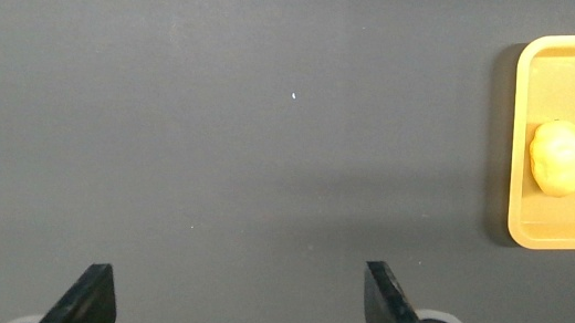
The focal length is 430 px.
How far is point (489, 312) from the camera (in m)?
0.575
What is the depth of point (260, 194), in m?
0.564
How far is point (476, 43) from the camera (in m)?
0.532
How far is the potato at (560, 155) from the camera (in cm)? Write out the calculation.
Real span ~ 9.1 cm
Edge pixels: (560, 120), (560, 196)
Apparent span = 196 - 120 = 76 px
Depth = focal length * real span / apparent span = 430 * 9.1 / 76 = 51.5 cm
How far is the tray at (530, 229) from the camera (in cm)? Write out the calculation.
Real span ~ 26.3 cm
Edge pixels: (562, 37), (562, 249)
Apparent span = 249 - 37 = 212 px
Depth = focal length * real span / apparent span = 430 * 26.3 / 212 = 53.3 cm
